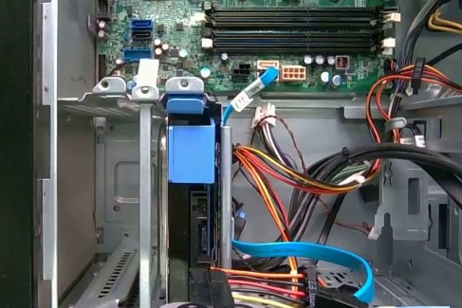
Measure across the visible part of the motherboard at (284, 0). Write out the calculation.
Physical size ≈ 24.2 cm
Opposite edges: (98, 0), (396, 0)
Size in the image = 396 − 98 = 298 px
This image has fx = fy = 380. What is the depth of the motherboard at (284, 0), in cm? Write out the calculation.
Distance from the camera = focal length × physical size ÷ size in the image = 380 × 24.2 ÷ 298 = 30.9 cm
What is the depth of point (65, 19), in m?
0.248
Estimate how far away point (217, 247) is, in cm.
18.1
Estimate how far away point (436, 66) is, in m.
0.311
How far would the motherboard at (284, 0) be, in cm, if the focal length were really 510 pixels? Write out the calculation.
Distance from the camera = focal length × physical size ÷ size in the image = 510 × 24.2 ÷ 298 = 41.4 cm
